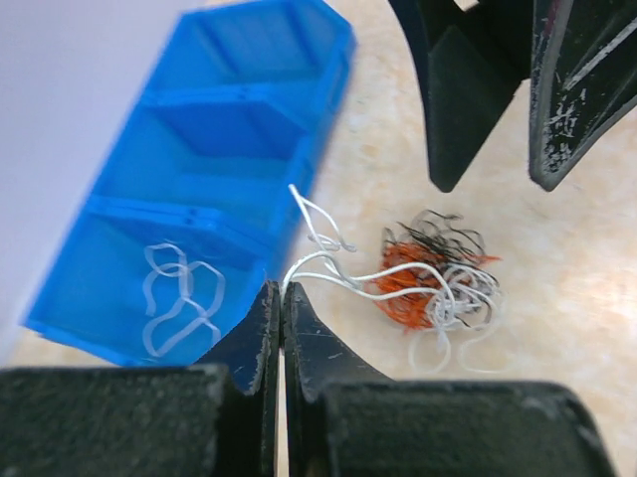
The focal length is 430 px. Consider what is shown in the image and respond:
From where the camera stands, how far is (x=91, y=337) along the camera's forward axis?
0.451 metres

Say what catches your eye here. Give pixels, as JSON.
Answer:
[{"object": "white cable", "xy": [372, 276]}]

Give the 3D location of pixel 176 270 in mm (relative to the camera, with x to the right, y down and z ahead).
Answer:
(-177, 40, 525)

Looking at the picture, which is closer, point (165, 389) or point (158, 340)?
point (165, 389)

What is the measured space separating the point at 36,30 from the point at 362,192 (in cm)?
51.9

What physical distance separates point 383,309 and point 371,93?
0.918 ft

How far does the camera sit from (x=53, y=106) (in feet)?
2.011

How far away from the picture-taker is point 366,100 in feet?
1.787

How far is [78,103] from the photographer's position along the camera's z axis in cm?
64.8

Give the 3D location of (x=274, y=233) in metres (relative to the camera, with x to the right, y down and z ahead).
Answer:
(-0.046, -0.006, 0.438)

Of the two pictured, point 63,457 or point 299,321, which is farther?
point 299,321

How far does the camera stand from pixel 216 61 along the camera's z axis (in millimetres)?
631

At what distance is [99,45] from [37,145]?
0.194 meters

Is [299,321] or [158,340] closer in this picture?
[299,321]

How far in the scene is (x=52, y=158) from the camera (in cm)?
62.5

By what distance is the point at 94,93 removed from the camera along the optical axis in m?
0.667

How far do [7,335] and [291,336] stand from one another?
2.261ft

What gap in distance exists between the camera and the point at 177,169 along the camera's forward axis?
1.958ft
